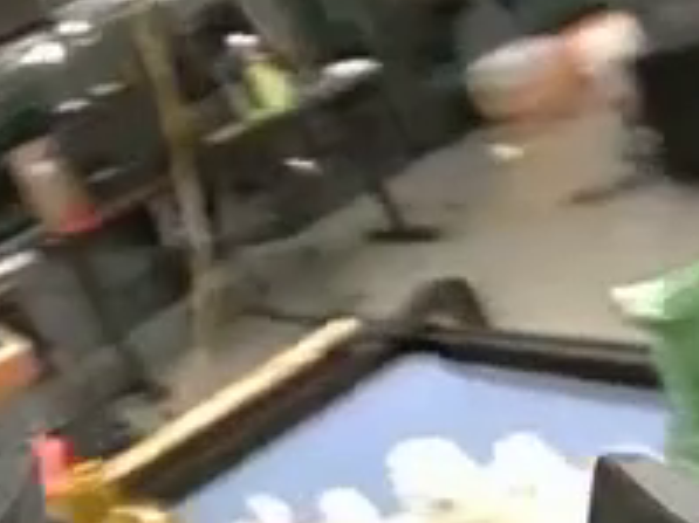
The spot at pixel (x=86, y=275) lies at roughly 416.6cm from the camera.
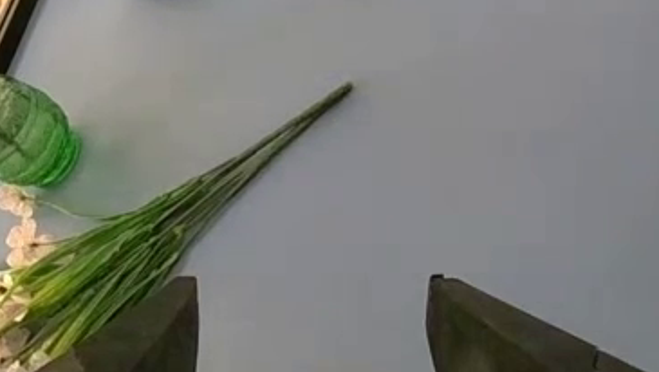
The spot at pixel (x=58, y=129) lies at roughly 42.2cm from the camera.
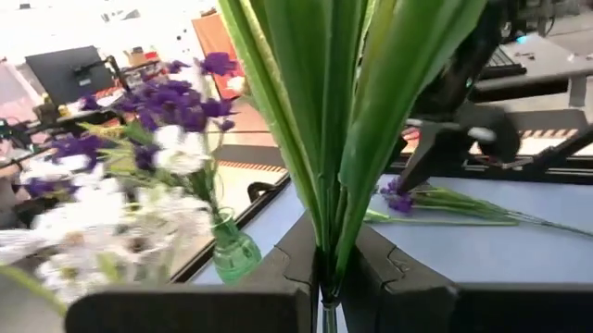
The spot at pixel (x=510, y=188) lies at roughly 53.3cm from the camera.
